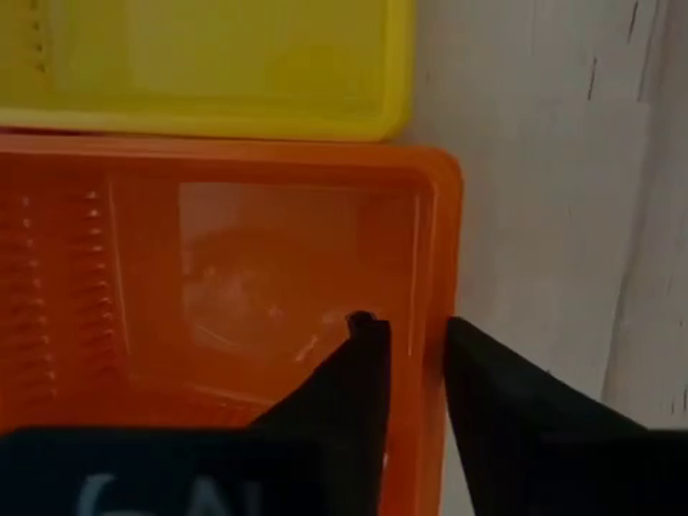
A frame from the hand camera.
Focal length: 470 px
Camera-to-spot at [395, 247] range?
=> Roughly 17.4 cm.
Looking at this photo, is the spot at [675, 341] or the spot at [309, 161] farther from where the picture was taken?
=> It would be the spot at [675, 341].
Quick one: the spot at [568, 404] or the spot at [127, 365], which is farther out from the camera?
=> My answer is the spot at [127, 365].
How much further from the lens than the spot at [652, 316] is the spot at [183, 292]?
=> by 3.3 cm
